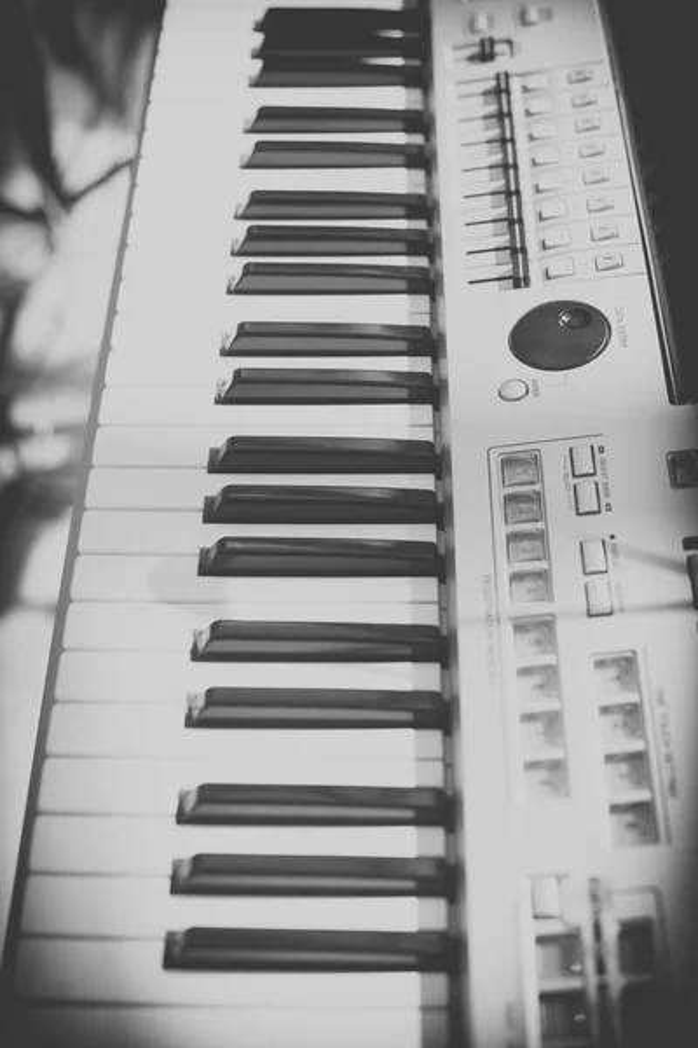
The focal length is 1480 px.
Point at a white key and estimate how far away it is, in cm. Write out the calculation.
Position in the image: (198, 985)
Edge pixels: (20, 968), (445, 996)
Size in pixels = √((445 − 20)² + (996 − 968)²) = 426 px
Actual size ≈ 13.5 cm
Depth = focal length × actual size ÷ size in pixels = 1480 × 13.5 ÷ 426 = 46.9 cm
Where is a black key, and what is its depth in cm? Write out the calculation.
Position in the image: (309, 949)
Edge pixels: (166, 949), (452, 952)
Size in pixels = √((452 − 166)² + (952 − 949)²) = 286 px
Actual size ≈ 9.1 cm
Depth = focal length × actual size ÷ size in pixels = 1480 × 9.1 ÷ 286 = 47.1 cm
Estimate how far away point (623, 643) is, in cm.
48.4
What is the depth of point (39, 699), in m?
0.51
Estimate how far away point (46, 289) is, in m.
0.64
